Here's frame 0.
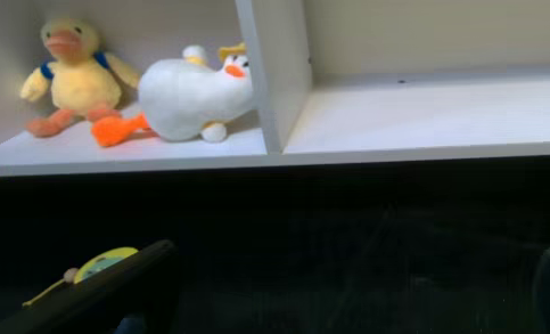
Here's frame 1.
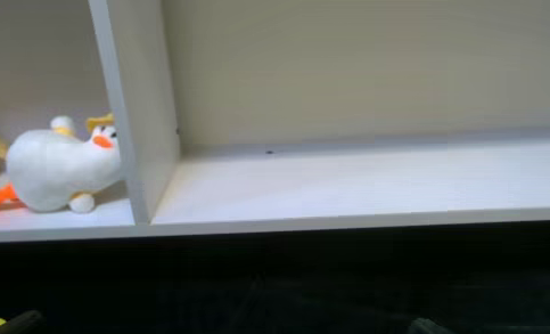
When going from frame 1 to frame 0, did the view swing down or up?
down
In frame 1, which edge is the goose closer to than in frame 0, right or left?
left
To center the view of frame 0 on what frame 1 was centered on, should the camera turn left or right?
right
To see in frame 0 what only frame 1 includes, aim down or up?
up
